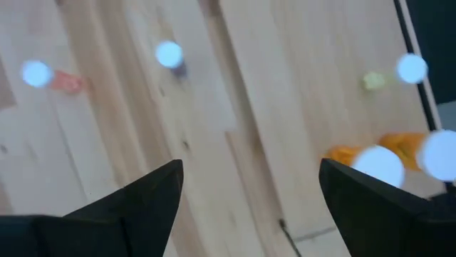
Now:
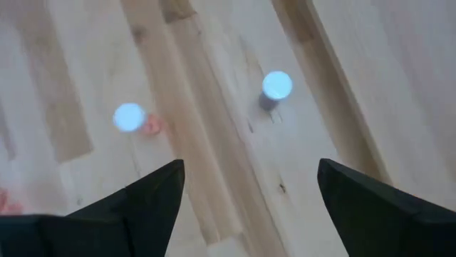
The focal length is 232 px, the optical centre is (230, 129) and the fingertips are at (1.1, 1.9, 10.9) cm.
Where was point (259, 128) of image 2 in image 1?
[170, 93]
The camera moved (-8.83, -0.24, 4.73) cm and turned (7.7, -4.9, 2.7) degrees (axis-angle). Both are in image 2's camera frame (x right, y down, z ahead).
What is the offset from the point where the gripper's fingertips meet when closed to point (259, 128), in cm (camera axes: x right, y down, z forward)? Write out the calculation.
In image 1: (170, 93)
Lens distortion: small
With the camera's turn undone = (170, 93) rotated by (-7.7, 4.9, -2.7) degrees = (190, 127)
Disparity in x = 190 − 259 = -69 px
Pixels from centre = 190 − 230 = -40 px
Depth = (focal length × move right − pixels from centre × move ahead) / disparity = (232 × (-8.83) − (-40) × 4.73) / (-69) = (-2048.56 − (-189.2)) / (-69) = -1859.36 / (-69) = 26.9 cm
Right of the camera = (x − centre x) × depth / focal length = (259 − 230) × 26.9 / 232 = 3.4 cm
Down from the camera = (y − centre y) × depth / focal length = (128 − 129) × 26.9 / 232 = -0.1 cm
Offset = (right, down, depth) − fingertips = (3.4, -0.1, 26.9) − (1.1, 1.9, 10.9) = (2.3, -2.0, 16.0) cm
If I closed now, would that point be between the fingertips? no
